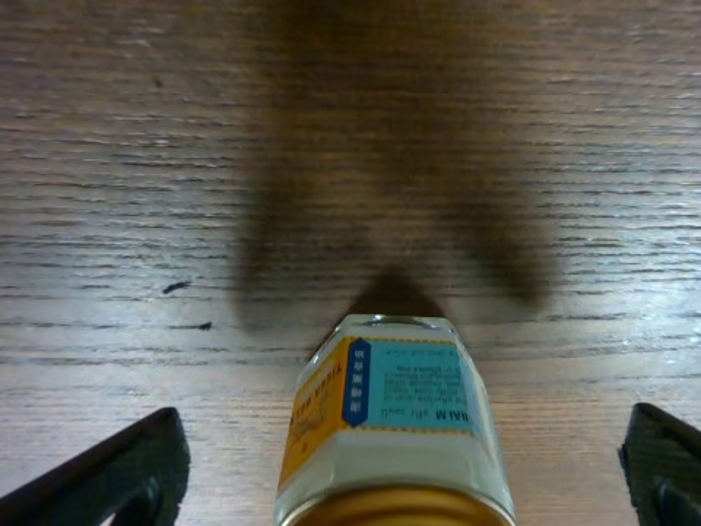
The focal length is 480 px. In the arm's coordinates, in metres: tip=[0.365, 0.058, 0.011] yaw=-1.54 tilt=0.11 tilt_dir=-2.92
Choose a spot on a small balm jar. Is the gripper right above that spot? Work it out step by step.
Small balm jar: pixel (387, 424)
Going straight down, the gripper lands at: (405, 354)
Offset right in the image ≈ -0.003 m
Offset up in the image ≈ 0.014 m, ignoring height (the point only appears below the landing spot because of the viewpoint)
Image right, in the arm's axes = (cos(yaw), sin(yaw)) = (cos(-1.54), sin(-1.54)) = (0.031, -1.000)
Image up, in the arm's axes = (-sin(yaw), cos(yaw)) = (1.000, 0.031)
Move = offset right × image right + offset up × image up = -0.003 × (0.031, -1.000) + 0.014 × (1.000, 0.031) = (0.014, 0.003) m
Target = tip + move = (0.365, 0.058) + (0.014, 0.003) = (0.379, 0.061) m
Distance to move = √(0.014² + 0.003²) = 0.014 m
Lined up (within 0.02 m)? 0.014 < 0.02, so yes
